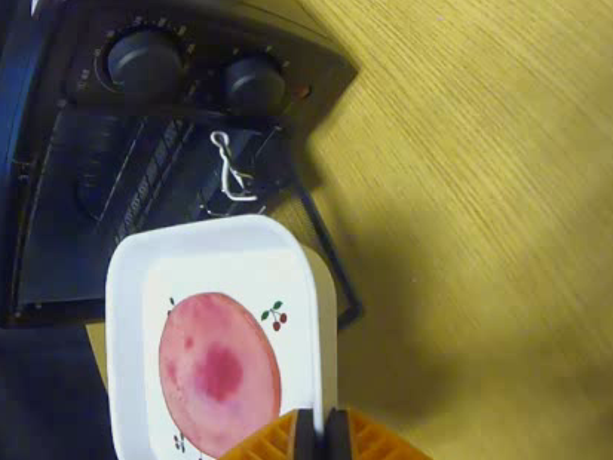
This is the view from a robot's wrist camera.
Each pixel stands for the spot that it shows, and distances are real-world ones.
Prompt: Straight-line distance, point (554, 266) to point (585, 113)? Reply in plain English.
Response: The distance of point (554, 266) from point (585, 113) is about 9.0 cm.

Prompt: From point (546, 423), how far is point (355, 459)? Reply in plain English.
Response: Between point (546, 423) and point (355, 459), the distance is 17.6 cm.

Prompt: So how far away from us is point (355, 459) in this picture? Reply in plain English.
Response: The picture puts point (355, 459) at a depth of 11.3 cm.

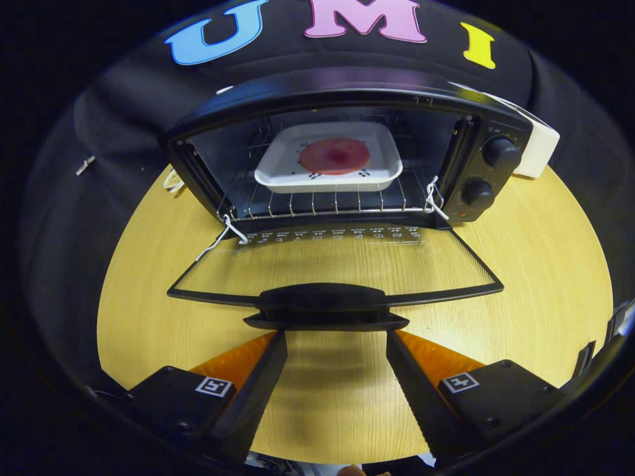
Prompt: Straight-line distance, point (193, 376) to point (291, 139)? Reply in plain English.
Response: The distance of point (193, 376) from point (291, 139) is about 30.5 cm.

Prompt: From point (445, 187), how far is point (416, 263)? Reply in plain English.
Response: Between point (445, 187) and point (416, 263), the distance is 10.5 cm.

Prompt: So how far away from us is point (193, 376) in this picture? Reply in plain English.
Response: The picture puts point (193, 376) at a depth of 6.9 cm.

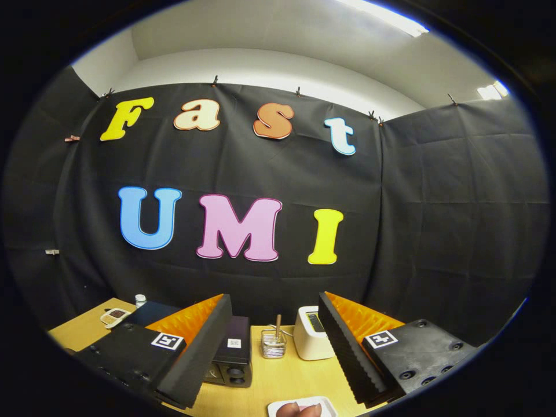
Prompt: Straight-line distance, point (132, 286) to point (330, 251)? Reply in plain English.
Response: The distance of point (132, 286) from point (330, 251) is about 101.2 cm.

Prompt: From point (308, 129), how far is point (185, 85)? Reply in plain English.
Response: Between point (308, 129) and point (185, 85), the distance is 82.6 cm.

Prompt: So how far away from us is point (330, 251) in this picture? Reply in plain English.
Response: The picture puts point (330, 251) at a depth of 87.7 cm.

